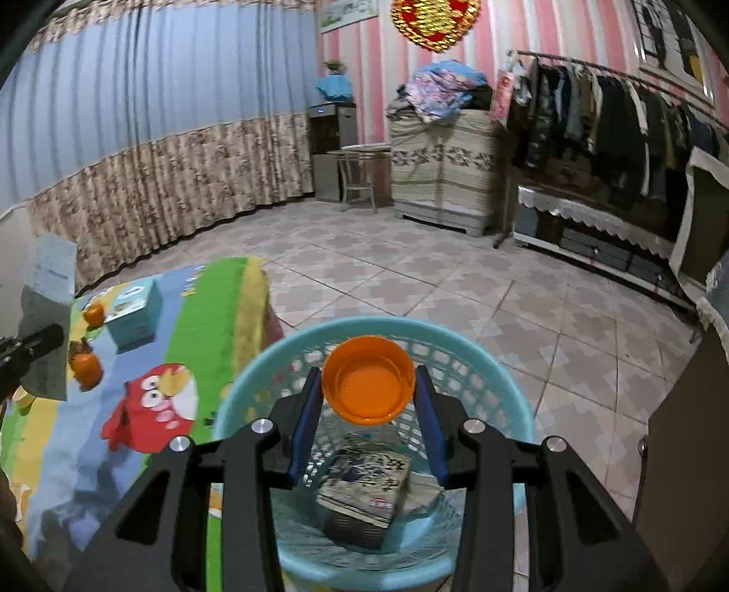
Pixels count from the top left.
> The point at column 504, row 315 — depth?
The depth is 108.3 cm.
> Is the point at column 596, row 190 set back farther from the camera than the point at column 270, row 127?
no
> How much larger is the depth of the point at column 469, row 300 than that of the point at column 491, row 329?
By about 17.0 cm.
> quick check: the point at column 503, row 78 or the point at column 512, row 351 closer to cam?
The point at column 512, row 351 is closest.
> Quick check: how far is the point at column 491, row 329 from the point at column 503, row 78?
~142.7 cm
